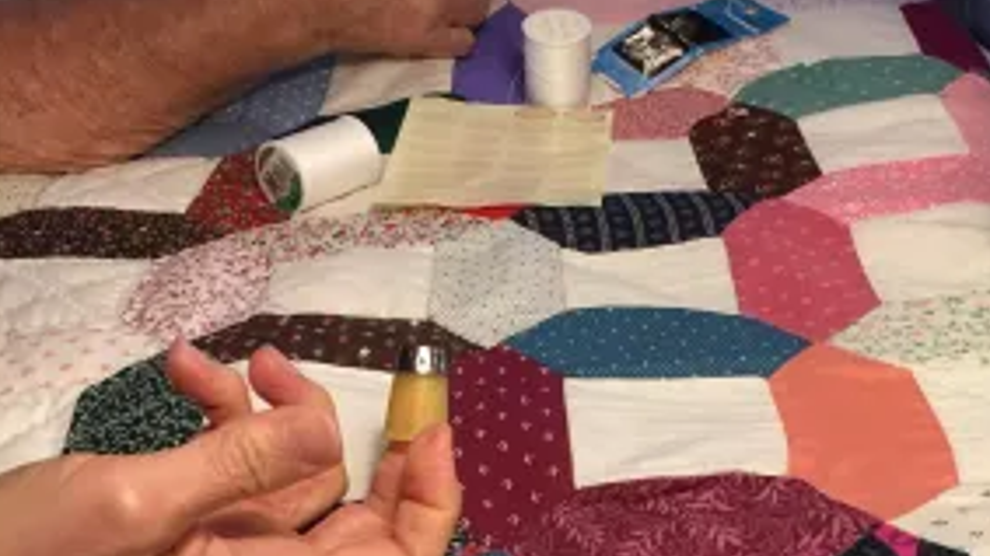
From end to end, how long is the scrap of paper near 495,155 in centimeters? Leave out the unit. 9.5
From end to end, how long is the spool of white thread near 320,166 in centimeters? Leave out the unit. 5.2
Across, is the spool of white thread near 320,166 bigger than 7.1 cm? no
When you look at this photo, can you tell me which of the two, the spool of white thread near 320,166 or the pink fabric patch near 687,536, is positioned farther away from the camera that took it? spool of white thread
